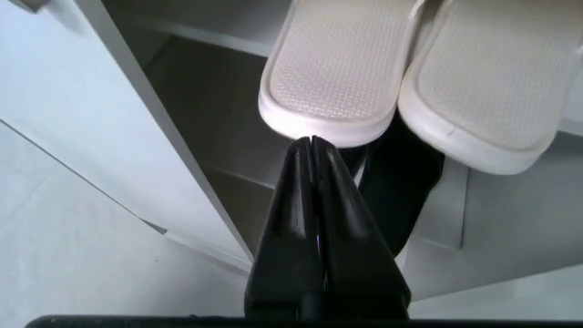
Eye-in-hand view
<question>Depth of the point at x=127, y=219 from the viewer?
a. 146.0 centimeters
b. 209.2 centimeters
c. 101.8 centimeters
d. 71.1 centimeters</question>
<answer>d.</answer>
<question>At what distance from the camera does the point at x=151, y=233 appear?
a. 108.7 centimeters
b. 43.5 centimeters
c. 68.8 centimeters
d. 171.7 centimeters</question>
<answer>c.</answer>
<question>How long would a straight line from the point at x=127, y=219 to the point at x=151, y=233 be?
a. 7.7 centimeters
b. 14.4 centimeters
c. 4.1 centimeters</question>
<answer>a.</answer>
